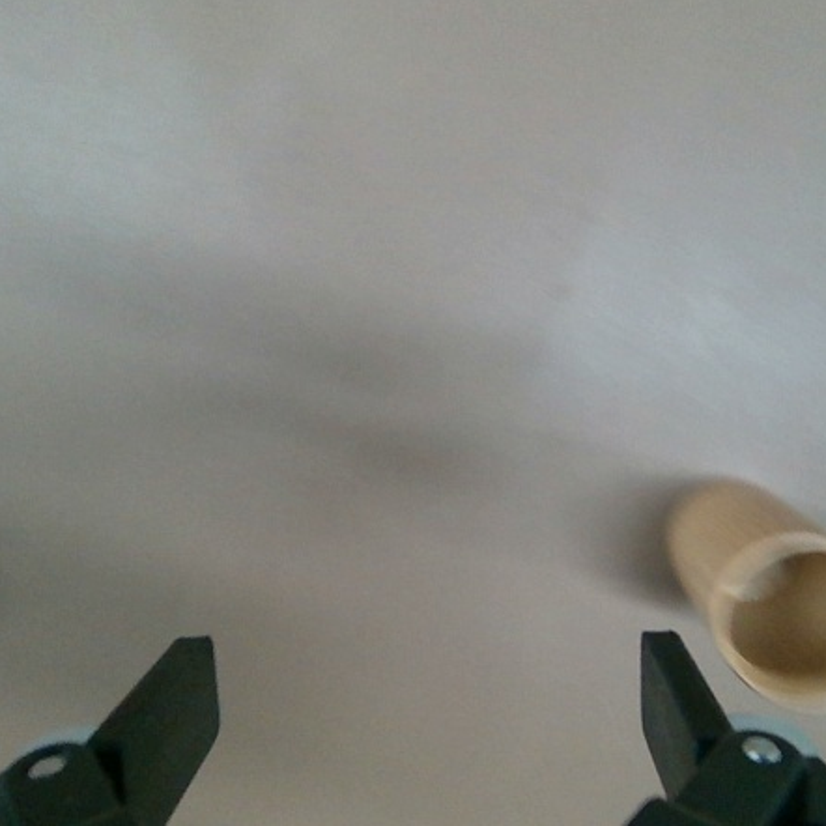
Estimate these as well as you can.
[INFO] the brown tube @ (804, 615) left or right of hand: Right.
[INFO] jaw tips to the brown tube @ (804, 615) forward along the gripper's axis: 21.5 centimeters.
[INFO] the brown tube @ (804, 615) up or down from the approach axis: Down.
